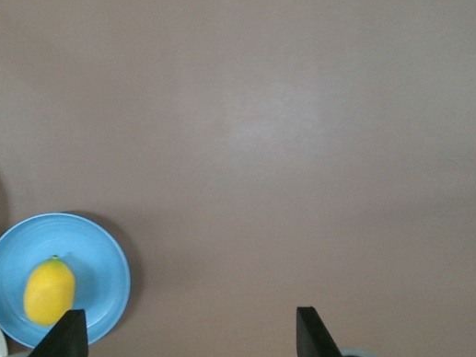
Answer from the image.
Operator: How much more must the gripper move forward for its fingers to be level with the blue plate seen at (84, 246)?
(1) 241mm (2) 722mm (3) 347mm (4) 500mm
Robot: 3
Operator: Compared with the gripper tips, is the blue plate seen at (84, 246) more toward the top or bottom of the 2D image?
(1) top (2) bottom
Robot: 1
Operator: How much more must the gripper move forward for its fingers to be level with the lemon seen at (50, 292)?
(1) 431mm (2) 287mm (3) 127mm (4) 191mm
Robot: 2
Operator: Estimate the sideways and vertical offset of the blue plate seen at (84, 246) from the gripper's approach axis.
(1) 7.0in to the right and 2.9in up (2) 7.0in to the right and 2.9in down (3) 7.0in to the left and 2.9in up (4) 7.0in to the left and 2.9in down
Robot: 4
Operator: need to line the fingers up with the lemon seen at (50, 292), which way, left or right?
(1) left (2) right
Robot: 1
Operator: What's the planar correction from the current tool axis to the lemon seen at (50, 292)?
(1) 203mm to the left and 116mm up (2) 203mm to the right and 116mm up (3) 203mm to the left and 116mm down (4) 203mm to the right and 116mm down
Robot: 3
